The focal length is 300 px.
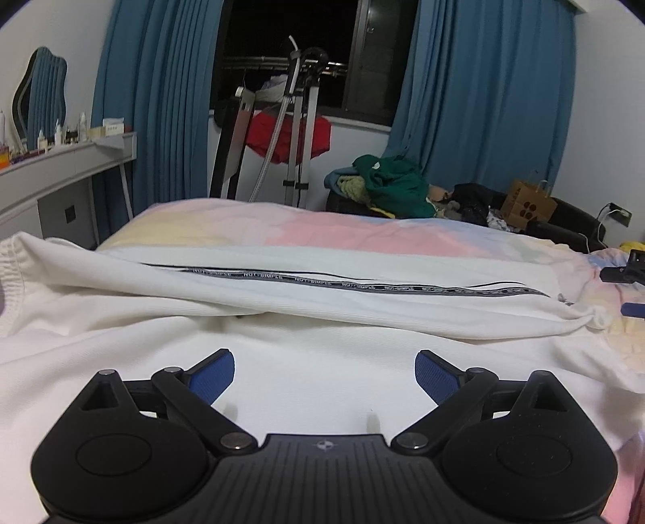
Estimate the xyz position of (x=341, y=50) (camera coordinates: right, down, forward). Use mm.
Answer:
(95, -1493, 1566)

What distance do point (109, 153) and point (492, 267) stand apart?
71.62 inches

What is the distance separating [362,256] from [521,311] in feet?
0.975

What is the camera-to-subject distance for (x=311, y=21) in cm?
148.0

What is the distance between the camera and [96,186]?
1592mm

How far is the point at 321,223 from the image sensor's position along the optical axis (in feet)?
1.935

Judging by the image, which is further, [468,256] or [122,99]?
[122,99]

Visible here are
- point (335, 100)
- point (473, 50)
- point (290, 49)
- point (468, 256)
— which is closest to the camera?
point (468, 256)

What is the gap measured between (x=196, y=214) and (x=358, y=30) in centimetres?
173.8

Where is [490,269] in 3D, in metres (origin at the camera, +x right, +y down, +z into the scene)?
(0.322, -0.014, 0.530)

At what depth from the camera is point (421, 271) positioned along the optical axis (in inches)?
19.42

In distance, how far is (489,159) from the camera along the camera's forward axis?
1.581 m

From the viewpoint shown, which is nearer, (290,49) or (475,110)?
(290,49)

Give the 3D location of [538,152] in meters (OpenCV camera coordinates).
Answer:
(1.421, -0.832, 1.517)

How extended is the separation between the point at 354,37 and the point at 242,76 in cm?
89.3

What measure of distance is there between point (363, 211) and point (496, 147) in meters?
1.022

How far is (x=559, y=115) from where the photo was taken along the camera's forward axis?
4.452ft

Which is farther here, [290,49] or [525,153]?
[525,153]

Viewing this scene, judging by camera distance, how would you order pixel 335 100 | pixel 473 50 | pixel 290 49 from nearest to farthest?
pixel 290 49
pixel 473 50
pixel 335 100

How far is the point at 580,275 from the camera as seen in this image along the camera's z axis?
61.7 cm

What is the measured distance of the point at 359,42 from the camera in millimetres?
1462

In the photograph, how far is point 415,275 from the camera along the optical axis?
0.483 meters

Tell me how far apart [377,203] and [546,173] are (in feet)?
4.458
